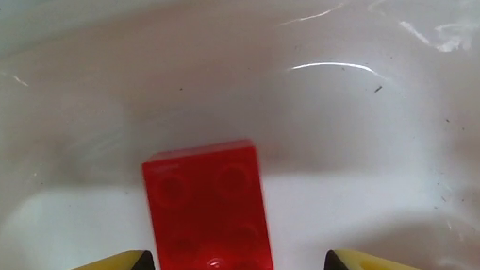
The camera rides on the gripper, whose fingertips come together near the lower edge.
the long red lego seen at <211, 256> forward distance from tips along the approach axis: 0.006 m
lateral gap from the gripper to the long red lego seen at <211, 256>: 0.007 m to the left
